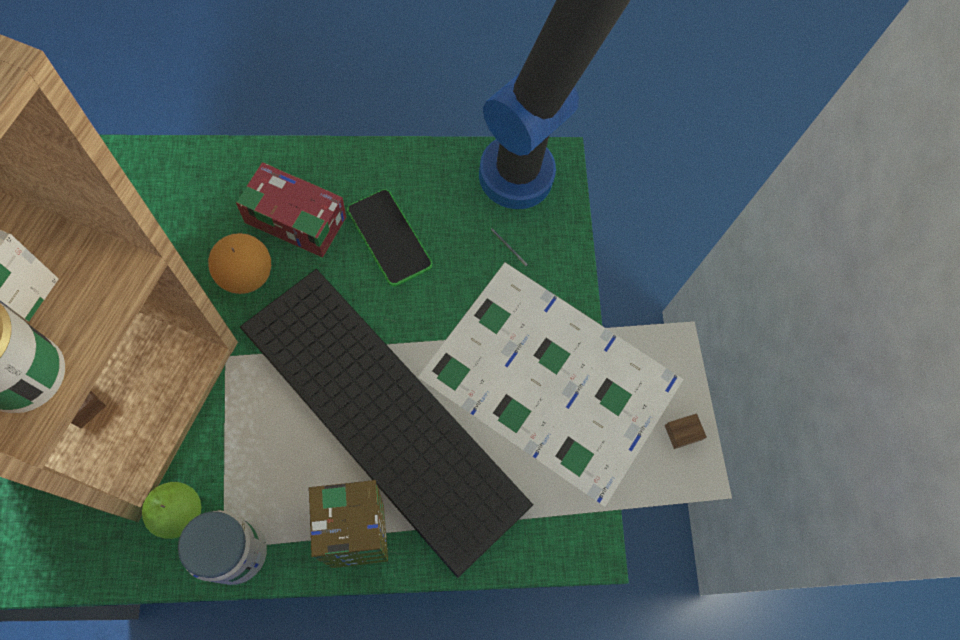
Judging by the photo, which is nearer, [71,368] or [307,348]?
[71,368]

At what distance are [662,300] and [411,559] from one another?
1199 mm

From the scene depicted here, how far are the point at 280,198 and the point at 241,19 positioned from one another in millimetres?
1375

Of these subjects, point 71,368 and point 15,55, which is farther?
point 71,368

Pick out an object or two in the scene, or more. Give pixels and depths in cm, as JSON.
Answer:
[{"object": "block", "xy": [685, 431], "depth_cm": 102.9}, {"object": "jar", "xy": [222, 548], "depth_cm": 83.6}]

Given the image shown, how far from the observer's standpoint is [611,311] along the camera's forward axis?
6.418ft

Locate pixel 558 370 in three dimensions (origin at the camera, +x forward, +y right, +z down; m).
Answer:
(1.066, 0.107, 0.069)

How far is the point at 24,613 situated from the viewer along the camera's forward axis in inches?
45.83

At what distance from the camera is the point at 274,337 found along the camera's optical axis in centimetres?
103.7

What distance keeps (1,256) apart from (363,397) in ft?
1.518

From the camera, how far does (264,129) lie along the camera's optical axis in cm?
207.2

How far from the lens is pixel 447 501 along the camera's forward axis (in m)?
0.977

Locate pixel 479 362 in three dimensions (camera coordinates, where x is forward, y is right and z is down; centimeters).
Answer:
(106.2, -0.1, 5.8)

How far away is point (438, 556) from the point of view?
96.5 centimetres

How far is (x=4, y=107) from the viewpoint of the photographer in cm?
49.6

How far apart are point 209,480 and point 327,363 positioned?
0.675ft

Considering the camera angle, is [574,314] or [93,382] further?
[574,314]

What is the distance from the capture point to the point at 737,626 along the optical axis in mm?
1712
